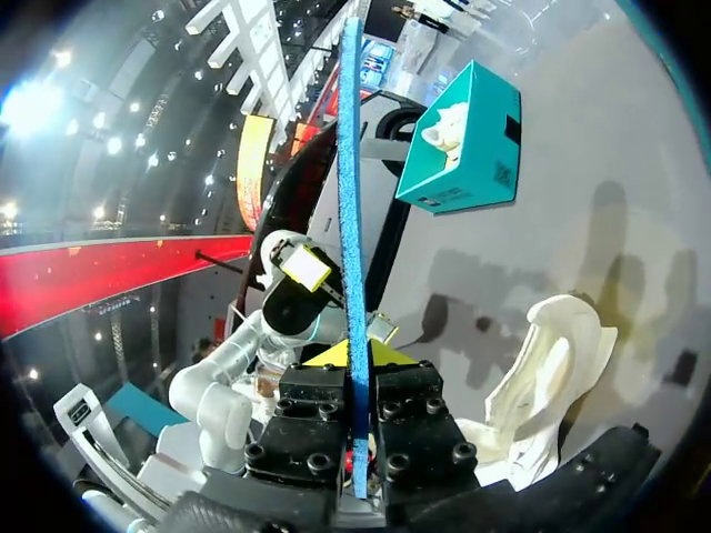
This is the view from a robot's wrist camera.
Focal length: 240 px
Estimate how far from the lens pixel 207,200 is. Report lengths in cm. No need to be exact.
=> 521 centimeters
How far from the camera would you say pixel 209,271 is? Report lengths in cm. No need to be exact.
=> 525 centimeters
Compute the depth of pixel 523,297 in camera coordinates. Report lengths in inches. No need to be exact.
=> 12 inches
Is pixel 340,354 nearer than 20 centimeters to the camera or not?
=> yes
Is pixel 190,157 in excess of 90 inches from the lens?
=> yes
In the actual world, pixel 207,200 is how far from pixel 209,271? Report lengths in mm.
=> 1887 millimeters
